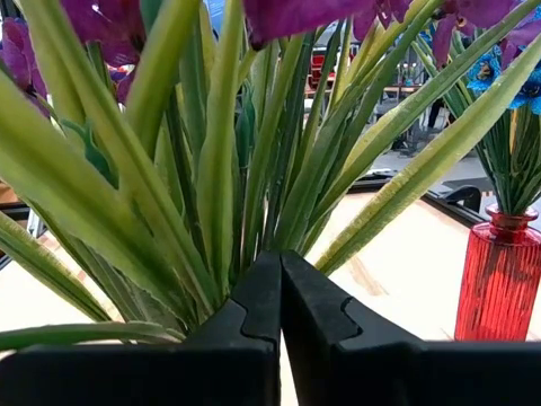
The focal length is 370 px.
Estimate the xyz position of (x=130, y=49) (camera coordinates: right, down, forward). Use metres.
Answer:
(-0.040, -0.044, 0.100)

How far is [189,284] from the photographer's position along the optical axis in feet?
0.361

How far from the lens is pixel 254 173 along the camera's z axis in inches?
4.44

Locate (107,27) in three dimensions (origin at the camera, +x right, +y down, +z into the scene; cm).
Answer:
(-4.4, -4.7, 9.5)

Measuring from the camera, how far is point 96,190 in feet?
0.300

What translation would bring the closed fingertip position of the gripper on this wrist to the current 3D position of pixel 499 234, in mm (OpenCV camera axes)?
(197, 8, 222)

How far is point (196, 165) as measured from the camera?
10.7cm

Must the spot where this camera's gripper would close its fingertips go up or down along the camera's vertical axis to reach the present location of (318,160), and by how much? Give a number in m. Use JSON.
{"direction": "up", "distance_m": 0.033}

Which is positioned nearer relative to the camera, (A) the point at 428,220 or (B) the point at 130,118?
(B) the point at 130,118

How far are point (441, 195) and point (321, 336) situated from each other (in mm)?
727

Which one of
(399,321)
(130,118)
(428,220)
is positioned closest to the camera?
(130,118)

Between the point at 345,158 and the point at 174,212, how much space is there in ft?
0.195

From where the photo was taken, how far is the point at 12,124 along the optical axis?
77 millimetres

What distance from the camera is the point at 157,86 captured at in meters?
0.093

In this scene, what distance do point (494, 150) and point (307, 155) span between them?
25.1cm

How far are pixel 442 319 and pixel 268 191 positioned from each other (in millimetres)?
319

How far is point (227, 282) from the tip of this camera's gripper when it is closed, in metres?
0.020

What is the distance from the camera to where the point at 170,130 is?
100 mm

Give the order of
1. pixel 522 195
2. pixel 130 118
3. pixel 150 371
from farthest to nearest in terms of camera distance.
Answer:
pixel 522 195 → pixel 130 118 → pixel 150 371

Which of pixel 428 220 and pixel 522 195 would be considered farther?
pixel 428 220

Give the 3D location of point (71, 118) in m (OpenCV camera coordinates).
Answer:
(-0.053, -0.023, 0.094)

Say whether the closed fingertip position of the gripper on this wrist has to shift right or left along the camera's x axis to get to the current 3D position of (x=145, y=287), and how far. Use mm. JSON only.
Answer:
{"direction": "left", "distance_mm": 40}

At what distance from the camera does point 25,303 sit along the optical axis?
0.478 metres

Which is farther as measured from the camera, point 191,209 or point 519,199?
point 519,199

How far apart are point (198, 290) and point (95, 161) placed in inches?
1.89

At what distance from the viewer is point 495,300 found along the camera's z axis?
340mm

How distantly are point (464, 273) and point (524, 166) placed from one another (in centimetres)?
11.2
